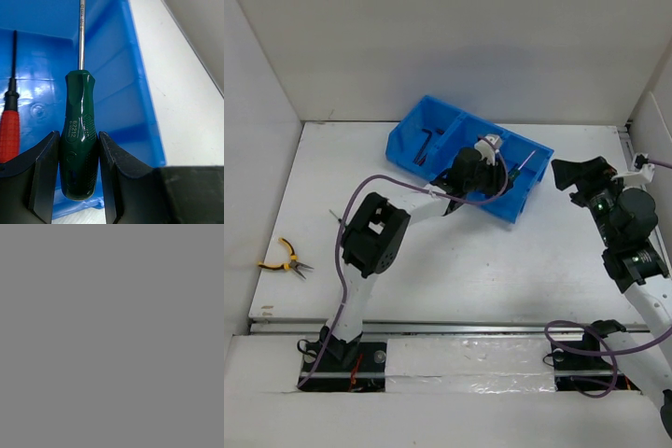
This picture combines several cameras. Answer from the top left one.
> Estimate how far the green-handled screwdriver @ (79, 131) sits to the left or right of the gripper tips. Reply in plain English.
0.1 cm to the right.
> Work out how far the red-handled screwdriver @ (8, 137) is from the camera's viewpoint. Reply in plain English.
Looks like 18.1 cm.
> Operator check: the red-handled screwdriver @ (8, 137) left or right of TCP? Reply in plain English.
From what I can see, left.
